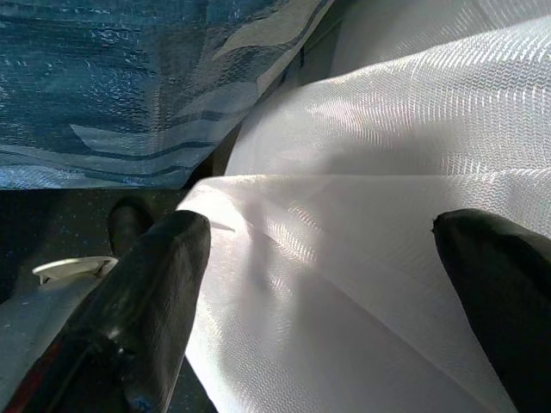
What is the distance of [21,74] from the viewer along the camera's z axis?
124 millimetres

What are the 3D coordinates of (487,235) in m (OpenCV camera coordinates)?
(0.048, 0.007, 0.078)

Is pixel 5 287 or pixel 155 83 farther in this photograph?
pixel 5 287

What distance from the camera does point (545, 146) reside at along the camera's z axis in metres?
0.106

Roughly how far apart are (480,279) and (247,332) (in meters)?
0.100

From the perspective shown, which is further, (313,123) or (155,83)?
(313,123)

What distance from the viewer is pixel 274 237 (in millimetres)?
165

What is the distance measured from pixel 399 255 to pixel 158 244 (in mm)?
74

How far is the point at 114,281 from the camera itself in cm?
6.4

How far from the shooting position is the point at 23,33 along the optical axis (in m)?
0.105

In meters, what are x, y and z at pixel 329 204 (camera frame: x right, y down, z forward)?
(0.022, 0.001, 0.147)

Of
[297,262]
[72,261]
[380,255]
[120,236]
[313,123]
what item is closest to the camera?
[380,255]

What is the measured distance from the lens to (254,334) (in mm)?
148

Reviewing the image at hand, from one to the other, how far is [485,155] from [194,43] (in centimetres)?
10.6

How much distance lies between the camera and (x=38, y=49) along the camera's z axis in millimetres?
112

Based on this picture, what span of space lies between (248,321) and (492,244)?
0.354 ft

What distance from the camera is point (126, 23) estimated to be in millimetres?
108
